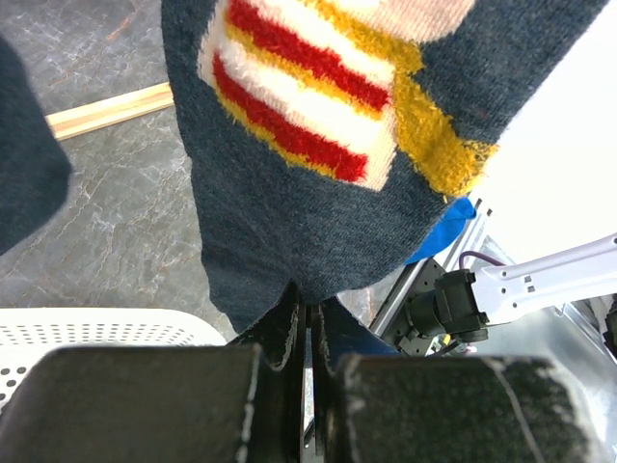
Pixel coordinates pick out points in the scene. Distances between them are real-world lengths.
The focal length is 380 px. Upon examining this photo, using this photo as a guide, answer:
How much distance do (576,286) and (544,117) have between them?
35.2cm

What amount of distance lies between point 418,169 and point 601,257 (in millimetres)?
345

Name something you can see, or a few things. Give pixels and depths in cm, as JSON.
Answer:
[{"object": "navy sock", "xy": [281, 232], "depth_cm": 10.8}]

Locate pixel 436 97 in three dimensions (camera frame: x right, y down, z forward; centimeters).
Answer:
(2.4, -2.6, 7.3)

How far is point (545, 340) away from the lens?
0.69 m

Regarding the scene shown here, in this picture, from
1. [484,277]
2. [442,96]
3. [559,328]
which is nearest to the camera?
[442,96]

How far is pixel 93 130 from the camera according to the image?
1.505 ft

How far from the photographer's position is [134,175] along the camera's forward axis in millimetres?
463

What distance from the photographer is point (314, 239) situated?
0.10 metres

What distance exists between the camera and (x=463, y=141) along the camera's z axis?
2.88 inches

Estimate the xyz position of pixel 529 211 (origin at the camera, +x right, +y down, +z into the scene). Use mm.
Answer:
(409, -40, 709)

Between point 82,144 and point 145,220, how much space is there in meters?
0.12

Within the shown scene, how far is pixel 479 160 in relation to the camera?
0.240 ft

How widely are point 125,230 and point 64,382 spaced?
0.45m

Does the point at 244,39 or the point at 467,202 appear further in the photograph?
the point at 467,202

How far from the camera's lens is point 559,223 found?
2.264ft

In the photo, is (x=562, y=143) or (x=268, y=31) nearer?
(x=268, y=31)

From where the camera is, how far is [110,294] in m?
0.41
